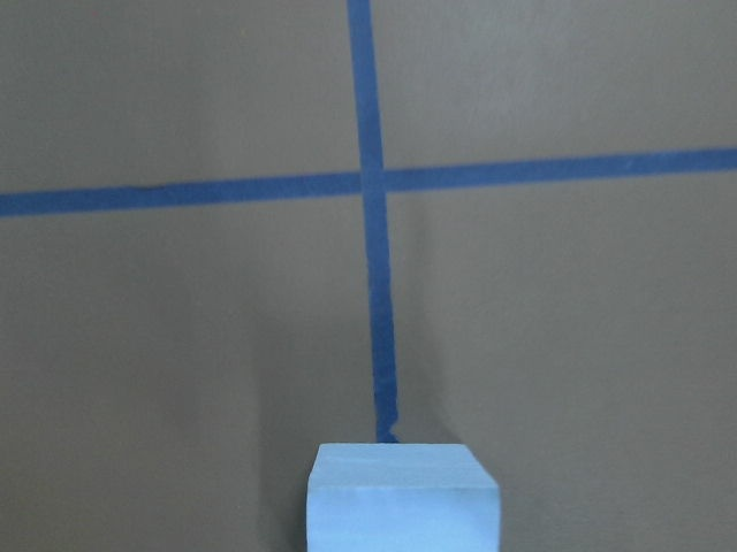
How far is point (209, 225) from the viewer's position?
0.740ft

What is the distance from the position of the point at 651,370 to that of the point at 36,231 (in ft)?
0.867

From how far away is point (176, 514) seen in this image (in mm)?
219

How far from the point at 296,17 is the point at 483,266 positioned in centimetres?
13.3

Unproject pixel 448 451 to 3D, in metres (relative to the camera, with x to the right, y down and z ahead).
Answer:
(0.031, 0.067, 0.206)

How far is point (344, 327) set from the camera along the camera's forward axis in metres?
0.223

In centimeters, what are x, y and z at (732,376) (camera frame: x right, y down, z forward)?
(15.2, 4.1, 22.2)

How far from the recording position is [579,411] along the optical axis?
22.1 centimetres

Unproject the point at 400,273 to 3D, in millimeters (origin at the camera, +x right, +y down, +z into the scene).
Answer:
(13, -2, 224)

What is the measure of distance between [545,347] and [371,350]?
0.072m

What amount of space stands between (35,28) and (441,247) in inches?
7.87

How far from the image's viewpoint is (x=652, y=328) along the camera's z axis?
223mm

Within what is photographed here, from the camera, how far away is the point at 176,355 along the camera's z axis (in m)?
0.222

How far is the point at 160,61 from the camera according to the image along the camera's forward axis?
0.229 metres

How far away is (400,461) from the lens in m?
0.190

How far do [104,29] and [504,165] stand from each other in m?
0.182

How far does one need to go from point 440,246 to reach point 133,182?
0.133m

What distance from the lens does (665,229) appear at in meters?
0.225
